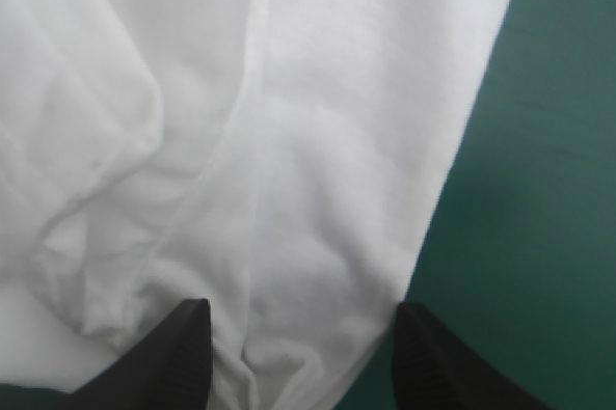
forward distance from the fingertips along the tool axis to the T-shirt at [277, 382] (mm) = 5
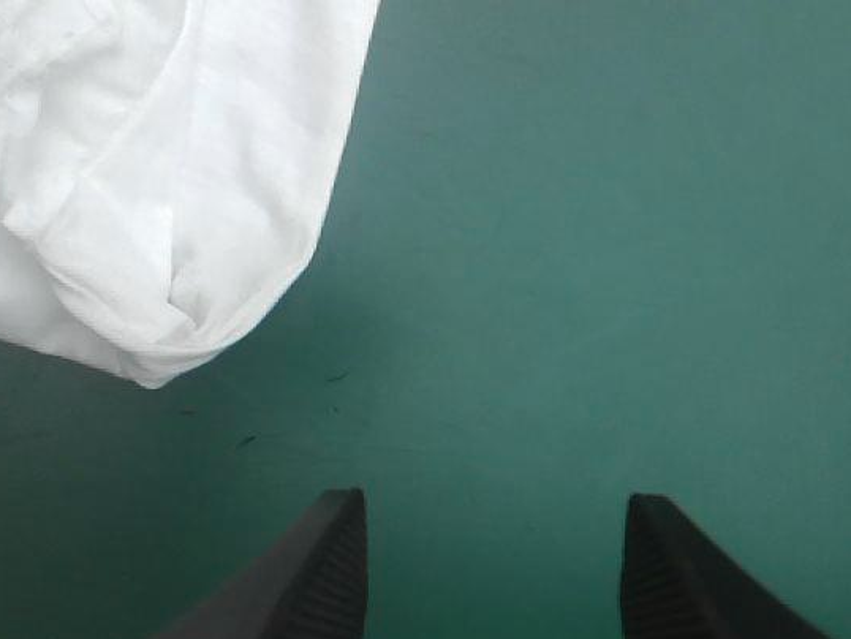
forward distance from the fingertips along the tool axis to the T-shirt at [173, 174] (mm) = 123
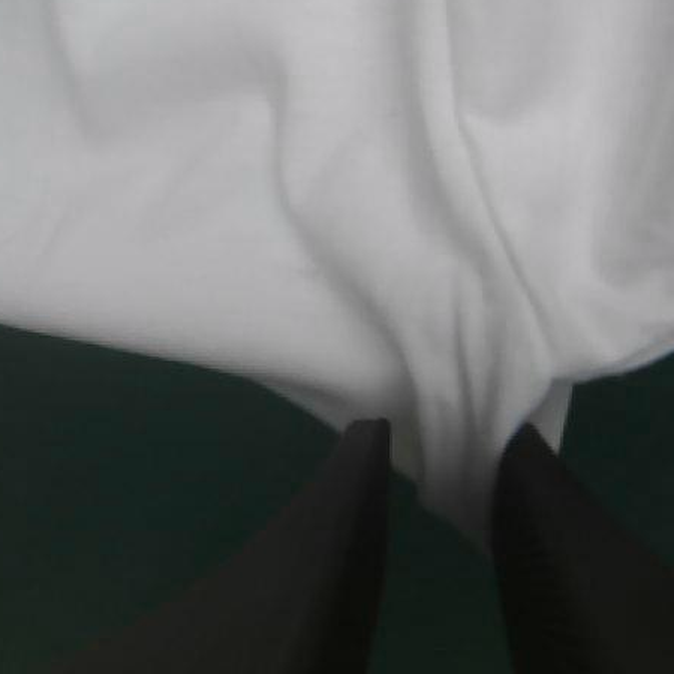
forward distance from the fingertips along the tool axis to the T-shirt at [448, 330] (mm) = 10
